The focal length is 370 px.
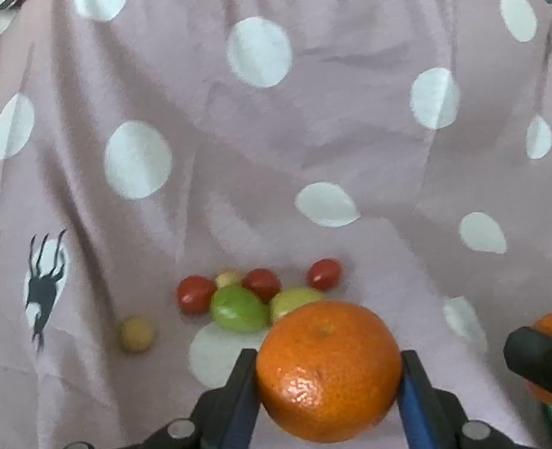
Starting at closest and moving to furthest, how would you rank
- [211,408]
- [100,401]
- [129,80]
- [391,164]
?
[211,408] → [100,401] → [129,80] → [391,164]

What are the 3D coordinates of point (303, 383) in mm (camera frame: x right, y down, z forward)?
(6, 42, 90)

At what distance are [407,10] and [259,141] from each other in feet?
0.70

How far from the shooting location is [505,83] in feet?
1.20

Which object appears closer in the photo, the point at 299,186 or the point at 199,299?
the point at 199,299

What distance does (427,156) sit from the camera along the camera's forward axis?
0.40 meters

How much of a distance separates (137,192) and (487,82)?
0.40m

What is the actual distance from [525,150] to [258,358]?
488 millimetres

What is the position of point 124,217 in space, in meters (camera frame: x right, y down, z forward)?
(-0.130, -0.008, 0.298)

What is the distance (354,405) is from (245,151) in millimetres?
314

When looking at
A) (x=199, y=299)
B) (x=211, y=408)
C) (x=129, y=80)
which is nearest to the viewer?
(x=211, y=408)

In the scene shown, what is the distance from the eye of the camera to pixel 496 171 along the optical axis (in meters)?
0.42

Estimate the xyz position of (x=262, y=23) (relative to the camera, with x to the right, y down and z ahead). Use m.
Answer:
(-0.020, -0.196, 0.322)

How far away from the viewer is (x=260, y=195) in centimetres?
36.1

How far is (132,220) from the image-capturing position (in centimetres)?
30.0

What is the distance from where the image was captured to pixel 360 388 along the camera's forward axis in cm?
8.8

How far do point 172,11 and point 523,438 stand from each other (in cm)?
45.6

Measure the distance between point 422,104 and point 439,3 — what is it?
4.91 inches

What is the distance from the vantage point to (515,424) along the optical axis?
0.551ft

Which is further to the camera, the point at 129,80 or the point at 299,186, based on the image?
the point at 299,186

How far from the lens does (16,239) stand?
0.902ft

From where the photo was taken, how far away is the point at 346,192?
39.6cm

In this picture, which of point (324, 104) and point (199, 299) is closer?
point (199, 299)
